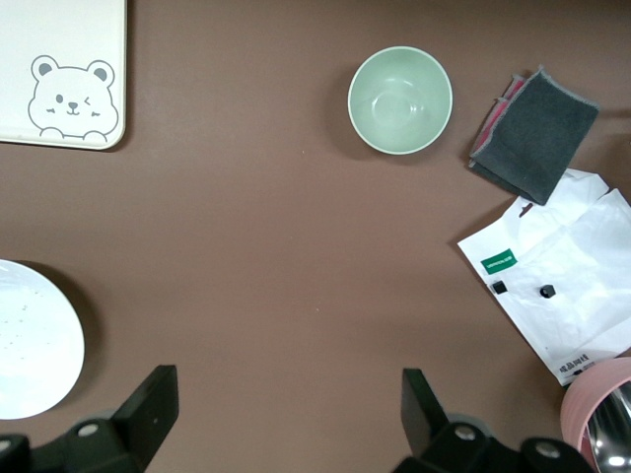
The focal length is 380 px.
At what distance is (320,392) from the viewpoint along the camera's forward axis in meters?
0.551

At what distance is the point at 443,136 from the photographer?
1.632 feet

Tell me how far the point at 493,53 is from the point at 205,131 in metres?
0.383

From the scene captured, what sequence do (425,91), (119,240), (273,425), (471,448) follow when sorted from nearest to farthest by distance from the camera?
(471,448)
(425,91)
(119,240)
(273,425)

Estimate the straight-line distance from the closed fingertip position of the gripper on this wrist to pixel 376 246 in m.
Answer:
0.369

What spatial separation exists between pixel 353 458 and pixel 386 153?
447 mm

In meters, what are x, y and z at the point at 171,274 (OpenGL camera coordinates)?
(-0.202, -0.050, -0.524)

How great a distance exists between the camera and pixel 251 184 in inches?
19.93

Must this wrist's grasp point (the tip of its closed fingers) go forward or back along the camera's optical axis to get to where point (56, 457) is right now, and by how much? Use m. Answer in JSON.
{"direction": "back", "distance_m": 0.066}

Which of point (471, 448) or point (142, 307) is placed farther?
point (142, 307)

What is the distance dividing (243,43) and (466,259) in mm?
409

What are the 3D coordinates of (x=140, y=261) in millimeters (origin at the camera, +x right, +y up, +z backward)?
(-244, -32, -521)

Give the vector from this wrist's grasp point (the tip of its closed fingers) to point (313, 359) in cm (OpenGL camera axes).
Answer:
(0.4, -11.3, -37.9)

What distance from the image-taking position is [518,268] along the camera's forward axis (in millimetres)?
514

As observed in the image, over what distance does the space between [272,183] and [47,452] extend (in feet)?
1.393

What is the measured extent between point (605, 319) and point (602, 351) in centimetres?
4.6

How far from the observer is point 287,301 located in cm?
53.0

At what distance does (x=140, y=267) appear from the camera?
1.715 feet

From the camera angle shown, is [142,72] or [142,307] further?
[142,307]

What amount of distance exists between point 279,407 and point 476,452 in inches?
19.91

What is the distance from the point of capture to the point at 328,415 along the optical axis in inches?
21.91

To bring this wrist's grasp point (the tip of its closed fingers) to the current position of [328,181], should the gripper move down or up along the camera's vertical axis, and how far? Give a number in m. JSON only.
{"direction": "up", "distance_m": 0.134}

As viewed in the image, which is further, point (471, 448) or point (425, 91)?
point (425, 91)

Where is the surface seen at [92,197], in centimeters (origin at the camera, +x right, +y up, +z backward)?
(-30.3, 5.4, -50.8)

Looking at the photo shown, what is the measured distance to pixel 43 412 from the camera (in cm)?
55.4

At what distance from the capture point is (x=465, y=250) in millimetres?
511

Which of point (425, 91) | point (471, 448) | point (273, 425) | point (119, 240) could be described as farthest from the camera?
point (273, 425)
